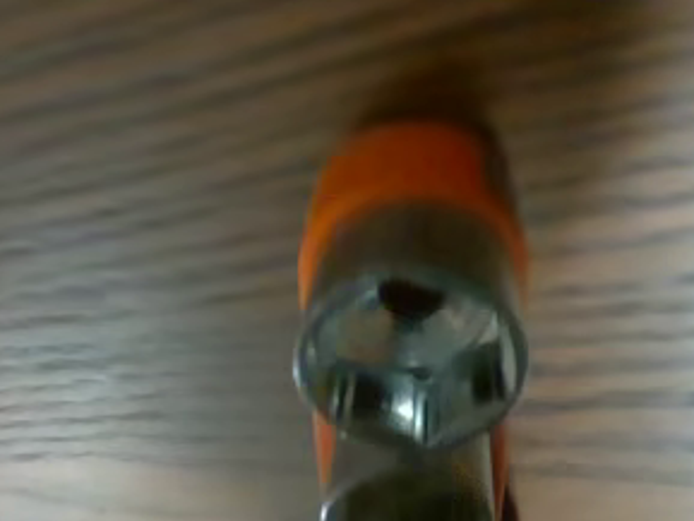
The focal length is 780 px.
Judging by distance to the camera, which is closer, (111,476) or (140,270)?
(140,270)

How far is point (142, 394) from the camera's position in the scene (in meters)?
0.09

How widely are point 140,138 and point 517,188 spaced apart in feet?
0.11

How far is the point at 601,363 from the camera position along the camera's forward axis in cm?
7.6

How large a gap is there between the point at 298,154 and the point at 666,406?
0.148ft

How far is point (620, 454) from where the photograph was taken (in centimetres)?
8.3

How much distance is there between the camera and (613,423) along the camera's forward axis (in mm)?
81

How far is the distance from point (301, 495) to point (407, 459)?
3.9 cm

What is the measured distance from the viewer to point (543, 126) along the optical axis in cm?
6.4

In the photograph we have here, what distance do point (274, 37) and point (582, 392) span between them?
0.05 metres

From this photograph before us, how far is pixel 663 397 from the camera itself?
3.03 inches

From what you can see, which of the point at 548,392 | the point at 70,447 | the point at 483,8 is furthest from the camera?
the point at 70,447

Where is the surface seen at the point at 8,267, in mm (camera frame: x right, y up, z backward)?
(-36, -1, -87)

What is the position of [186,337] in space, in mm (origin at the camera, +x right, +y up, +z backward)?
(-17, -8, -87)

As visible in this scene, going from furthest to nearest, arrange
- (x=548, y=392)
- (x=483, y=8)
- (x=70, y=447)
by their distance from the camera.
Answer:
(x=70, y=447), (x=548, y=392), (x=483, y=8)

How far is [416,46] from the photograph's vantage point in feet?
0.21

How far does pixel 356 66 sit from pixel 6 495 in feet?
0.27

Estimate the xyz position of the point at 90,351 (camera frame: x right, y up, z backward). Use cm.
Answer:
(-2.9, -1.1, -9.1)

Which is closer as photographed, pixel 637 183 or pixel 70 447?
pixel 637 183

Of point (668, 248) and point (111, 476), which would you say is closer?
point (668, 248)

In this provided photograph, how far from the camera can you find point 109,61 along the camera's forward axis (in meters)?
0.07

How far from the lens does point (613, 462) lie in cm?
8.3

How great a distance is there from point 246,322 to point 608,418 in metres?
0.04
